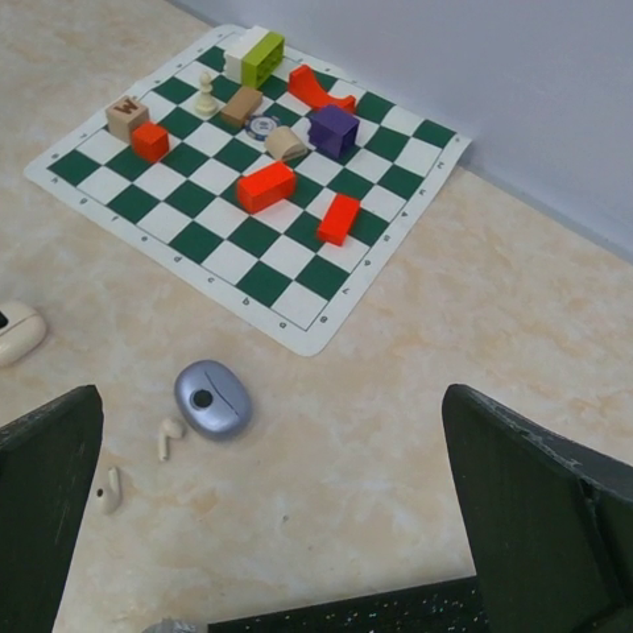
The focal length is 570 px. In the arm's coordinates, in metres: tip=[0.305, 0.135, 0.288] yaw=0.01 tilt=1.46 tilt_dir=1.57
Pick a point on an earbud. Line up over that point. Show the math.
Earbud: at (111, 493)
Going straight down, the gripper lands at: (233, 581)
Error right in the picture ≈ -0.085 m
Error up in the picture ≈ 0.052 m
Picture right, in the arm's axes = (cos(yaw), sin(yaw)) = (cos(0.01), sin(0.01)) = (1.000, 0.010)
Picture up, in the arm's axes = (-sin(yaw), cos(yaw)) = (-0.010, 1.000)
Move = error right * picture right + error up * picture up = -0.085 * (1.000, 0.010) + 0.052 * (-0.010, 1.000) = (-0.086, 0.051) m
Target = tip + move = (0.305, 0.135) + (-0.086, 0.051) = (0.219, 0.186) m
Length of the move = sqrt((-0.086)^2 + 0.051^2) = 0.100 m
Lined up before the move (within 0.02 m)? 0.100 >= 0.02, so no
